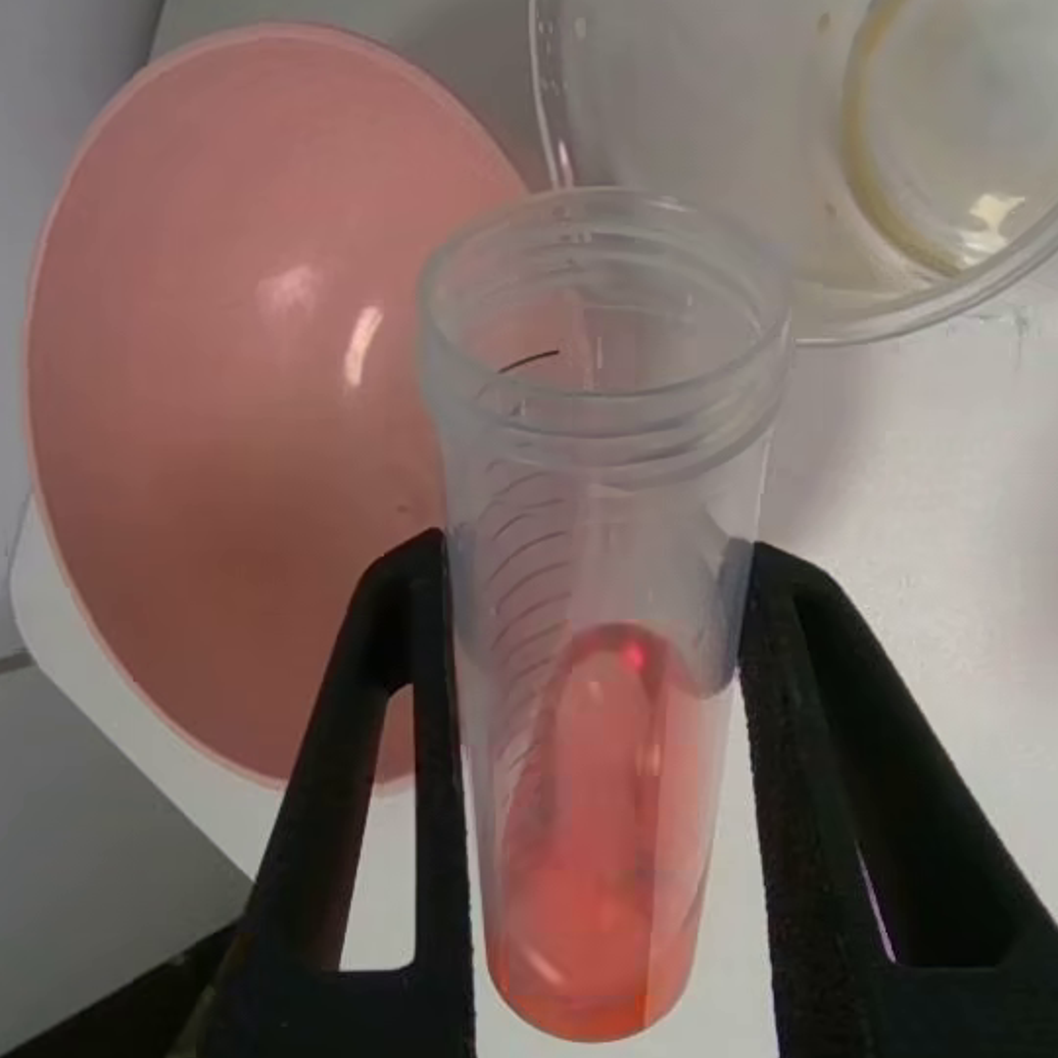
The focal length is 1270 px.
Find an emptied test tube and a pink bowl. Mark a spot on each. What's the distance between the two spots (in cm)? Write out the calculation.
Emptied test tube: at (610, 755), depth: about 12.4 cm
Pink bowl: at (287, 161), depth: about 27.0 cm
Offset in the image plane: about 12.5 cm
Depth offset = 27.0 - 12.4 = 14.6 cm
Distance = sqrt(offset in the image plane^2 + depth offset^2) = sqrt(12.5^2 + 14.6^2) = 19.2 cm
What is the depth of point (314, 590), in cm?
31.5
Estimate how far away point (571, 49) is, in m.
0.274
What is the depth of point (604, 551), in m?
0.109
